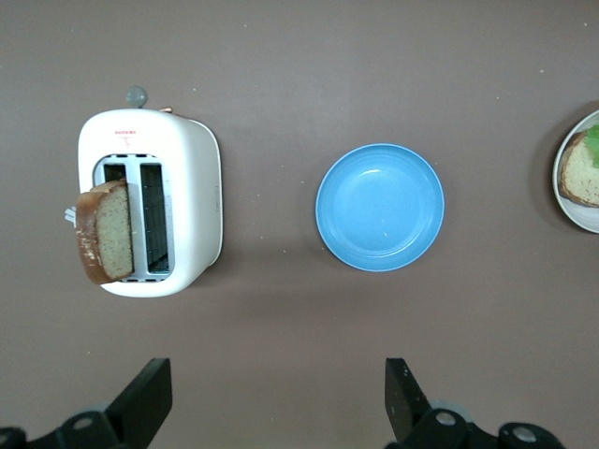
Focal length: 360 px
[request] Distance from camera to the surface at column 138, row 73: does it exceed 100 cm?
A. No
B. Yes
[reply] A. No
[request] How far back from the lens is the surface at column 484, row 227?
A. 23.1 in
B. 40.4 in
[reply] A. 23.1 in
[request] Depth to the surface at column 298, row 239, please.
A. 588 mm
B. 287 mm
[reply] A. 588 mm
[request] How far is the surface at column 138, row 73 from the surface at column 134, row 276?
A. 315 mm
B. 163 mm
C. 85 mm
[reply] A. 315 mm
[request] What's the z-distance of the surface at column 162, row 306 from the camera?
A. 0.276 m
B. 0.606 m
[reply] B. 0.606 m
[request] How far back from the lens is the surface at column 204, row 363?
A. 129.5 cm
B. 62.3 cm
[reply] B. 62.3 cm
